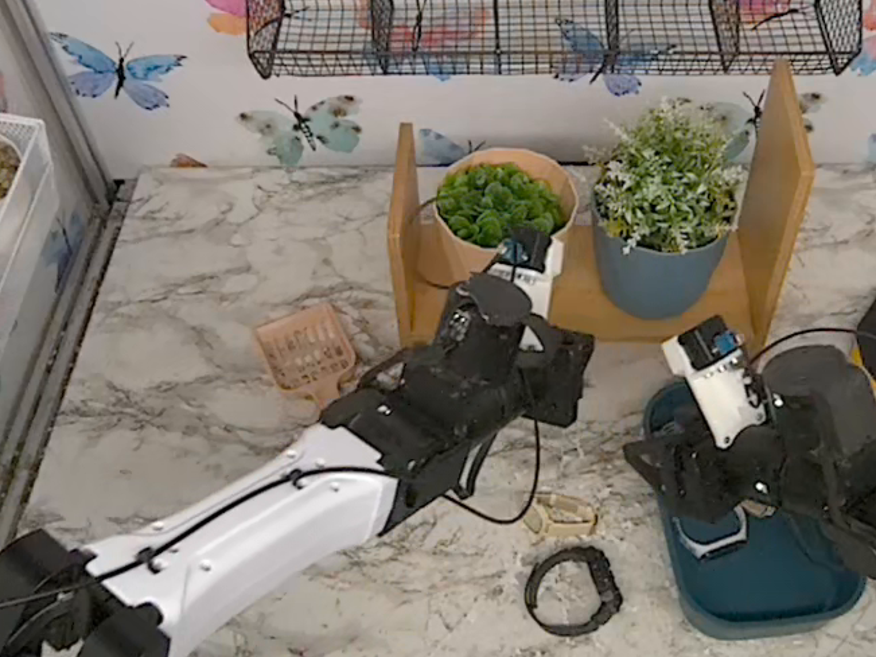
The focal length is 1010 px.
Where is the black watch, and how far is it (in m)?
(610, 603), 0.868 m
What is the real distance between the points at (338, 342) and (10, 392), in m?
0.36
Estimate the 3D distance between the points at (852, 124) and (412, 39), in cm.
53.3
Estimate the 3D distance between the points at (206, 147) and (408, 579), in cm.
61.1
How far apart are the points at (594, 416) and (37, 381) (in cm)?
61.6
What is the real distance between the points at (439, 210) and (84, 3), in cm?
46.3
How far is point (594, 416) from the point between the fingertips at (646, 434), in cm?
16.6
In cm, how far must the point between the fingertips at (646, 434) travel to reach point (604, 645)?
19.1
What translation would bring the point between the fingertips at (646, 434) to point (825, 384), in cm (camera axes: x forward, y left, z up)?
-19.7, -9.4, 6.1
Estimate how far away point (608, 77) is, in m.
1.17
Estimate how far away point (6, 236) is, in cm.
74.8
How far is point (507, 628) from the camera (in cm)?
89.3
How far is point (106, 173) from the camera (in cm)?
124.8
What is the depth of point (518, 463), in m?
0.99
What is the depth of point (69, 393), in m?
1.05
